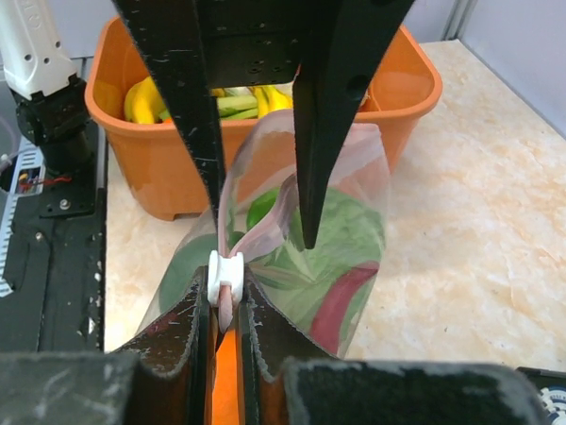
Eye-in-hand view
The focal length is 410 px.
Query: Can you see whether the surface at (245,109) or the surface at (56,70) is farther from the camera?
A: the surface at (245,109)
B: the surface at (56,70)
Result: A: the surface at (245,109)
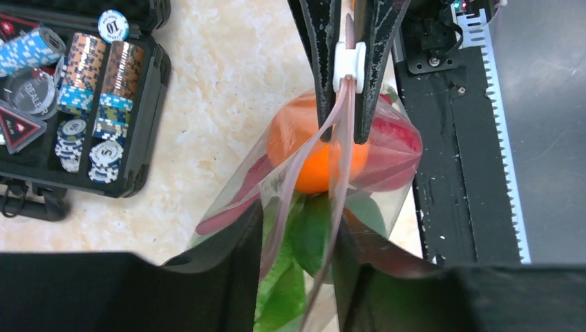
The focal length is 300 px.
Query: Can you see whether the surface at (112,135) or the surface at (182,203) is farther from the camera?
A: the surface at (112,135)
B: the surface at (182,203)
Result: B: the surface at (182,203)
